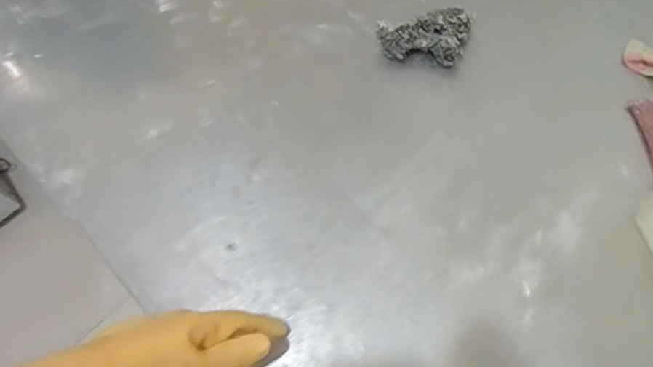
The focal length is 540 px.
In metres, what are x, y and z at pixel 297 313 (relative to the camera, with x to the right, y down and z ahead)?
(-0.030, 0.141, 0.591)

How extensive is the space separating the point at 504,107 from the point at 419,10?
19.1 cm

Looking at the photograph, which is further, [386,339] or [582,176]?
[582,176]

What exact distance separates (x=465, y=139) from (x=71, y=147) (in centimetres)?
50.1

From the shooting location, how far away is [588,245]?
1.920 ft

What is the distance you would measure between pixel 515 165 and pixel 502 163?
0.050 ft

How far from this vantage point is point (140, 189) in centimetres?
67.9

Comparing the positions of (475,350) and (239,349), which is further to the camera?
(475,350)

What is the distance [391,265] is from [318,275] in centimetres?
8.2

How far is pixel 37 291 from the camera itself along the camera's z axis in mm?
1647

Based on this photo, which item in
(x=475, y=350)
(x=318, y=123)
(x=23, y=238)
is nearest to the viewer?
(x=475, y=350)

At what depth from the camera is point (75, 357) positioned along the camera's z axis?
0.43 m

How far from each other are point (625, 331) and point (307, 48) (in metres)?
0.52

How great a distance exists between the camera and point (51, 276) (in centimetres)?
165.6

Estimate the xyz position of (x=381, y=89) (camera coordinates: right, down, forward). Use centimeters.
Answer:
(7.3, -12.5, 71.3)

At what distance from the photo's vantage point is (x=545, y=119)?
67.3 cm

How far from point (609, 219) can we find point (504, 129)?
0.17 metres

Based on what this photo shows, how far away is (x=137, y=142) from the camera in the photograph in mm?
713

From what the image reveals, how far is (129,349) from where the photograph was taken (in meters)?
0.45

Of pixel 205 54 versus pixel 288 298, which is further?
pixel 205 54

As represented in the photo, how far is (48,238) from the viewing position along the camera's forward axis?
163.7 cm

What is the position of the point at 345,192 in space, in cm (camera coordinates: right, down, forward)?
(2.4, 1.1, 65.0)

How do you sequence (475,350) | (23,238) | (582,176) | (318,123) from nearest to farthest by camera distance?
(475,350) < (582,176) < (318,123) < (23,238)
